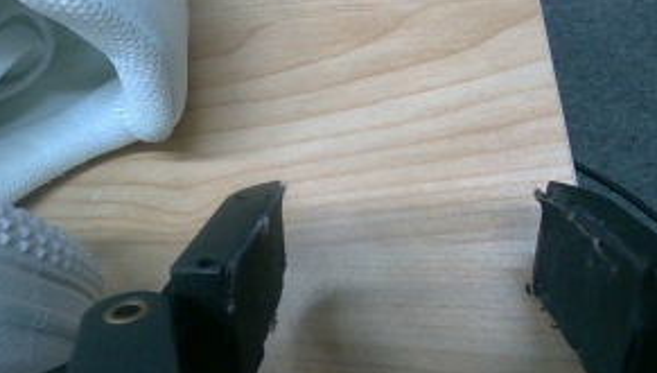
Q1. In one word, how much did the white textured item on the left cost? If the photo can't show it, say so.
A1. Unknown

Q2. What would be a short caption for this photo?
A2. Black gripper jaws over a wooden surface

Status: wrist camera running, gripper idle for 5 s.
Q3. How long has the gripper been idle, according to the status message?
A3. 5 s

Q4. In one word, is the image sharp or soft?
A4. Soft

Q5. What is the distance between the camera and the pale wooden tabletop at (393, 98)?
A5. The pale wooden tabletop at (393, 98) sits 14.2 cm from the camera.

